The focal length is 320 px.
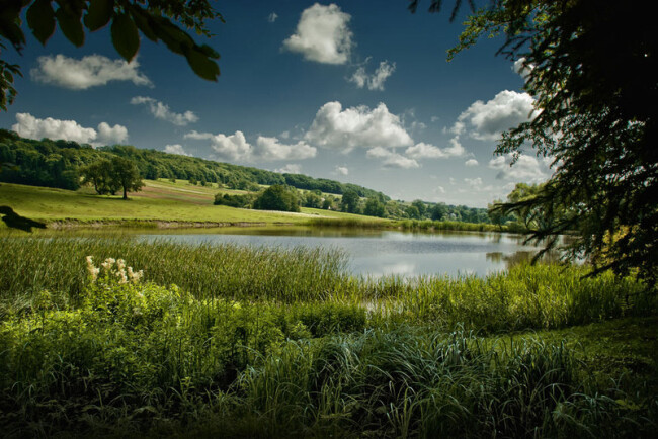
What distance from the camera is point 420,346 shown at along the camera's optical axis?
4.38 metres

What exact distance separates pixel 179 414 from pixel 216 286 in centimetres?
810

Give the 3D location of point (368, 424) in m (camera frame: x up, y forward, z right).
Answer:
(-1.90, 2.98, 0.37)

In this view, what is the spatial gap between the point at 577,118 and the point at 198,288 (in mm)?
10673

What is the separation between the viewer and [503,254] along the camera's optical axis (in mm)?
30469

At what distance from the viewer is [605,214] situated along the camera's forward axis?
443cm

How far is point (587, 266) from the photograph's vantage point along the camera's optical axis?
12.0m

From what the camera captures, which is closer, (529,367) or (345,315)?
(529,367)

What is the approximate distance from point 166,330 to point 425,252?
27730mm

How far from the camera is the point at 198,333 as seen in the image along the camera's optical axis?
509 cm

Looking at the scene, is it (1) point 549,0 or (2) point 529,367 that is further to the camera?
(1) point 549,0

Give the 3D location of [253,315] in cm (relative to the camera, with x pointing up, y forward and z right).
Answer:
(-170, 573, -134)

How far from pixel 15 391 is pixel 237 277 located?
783 centimetres

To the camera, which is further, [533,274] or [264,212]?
[264,212]

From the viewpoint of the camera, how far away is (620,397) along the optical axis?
3.31 meters

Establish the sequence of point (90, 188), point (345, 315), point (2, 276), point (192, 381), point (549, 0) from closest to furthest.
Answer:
point (192, 381)
point (549, 0)
point (345, 315)
point (2, 276)
point (90, 188)

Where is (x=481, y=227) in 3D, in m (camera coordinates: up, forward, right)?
(-1.59, 67.38, 31.81)

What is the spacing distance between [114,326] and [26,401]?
1363mm

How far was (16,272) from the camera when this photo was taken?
9.59 metres

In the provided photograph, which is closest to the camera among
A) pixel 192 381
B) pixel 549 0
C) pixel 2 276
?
pixel 192 381

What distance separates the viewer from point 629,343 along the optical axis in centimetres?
497

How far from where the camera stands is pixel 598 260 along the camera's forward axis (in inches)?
208

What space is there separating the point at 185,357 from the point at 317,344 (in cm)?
169
